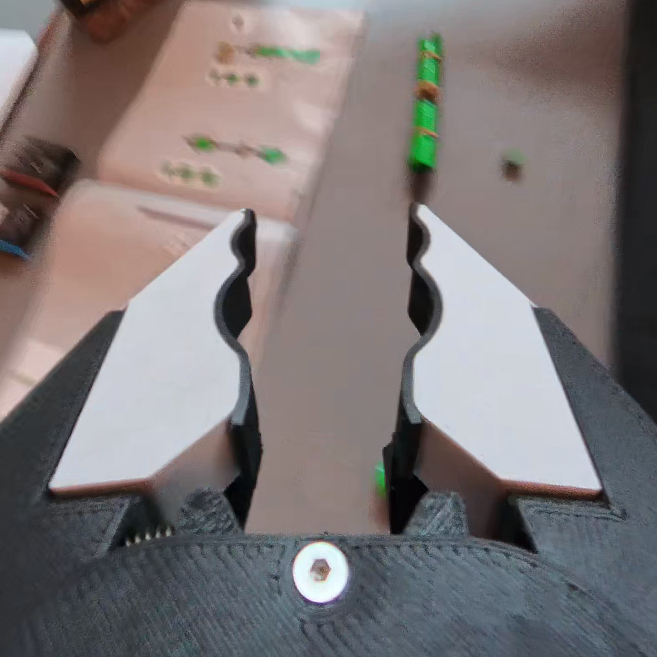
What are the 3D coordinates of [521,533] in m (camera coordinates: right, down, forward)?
(0.024, 0.024, 0.063)

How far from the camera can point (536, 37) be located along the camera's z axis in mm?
301

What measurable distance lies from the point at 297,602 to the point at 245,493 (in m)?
0.247

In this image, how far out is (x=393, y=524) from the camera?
269mm

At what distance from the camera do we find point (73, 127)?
37.9 centimetres

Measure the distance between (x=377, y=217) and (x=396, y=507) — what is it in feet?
0.570

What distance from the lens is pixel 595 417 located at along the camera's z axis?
0.074m

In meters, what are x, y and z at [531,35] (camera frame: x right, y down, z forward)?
(0.149, -0.217, 0.302)

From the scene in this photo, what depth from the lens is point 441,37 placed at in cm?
31.8

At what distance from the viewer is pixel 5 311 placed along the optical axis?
354 millimetres

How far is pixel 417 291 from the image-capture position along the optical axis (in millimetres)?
104

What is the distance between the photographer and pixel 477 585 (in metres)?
0.054

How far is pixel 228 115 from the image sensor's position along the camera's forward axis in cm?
34.5

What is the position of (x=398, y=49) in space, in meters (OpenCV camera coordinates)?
(0.055, -0.220, 0.324)
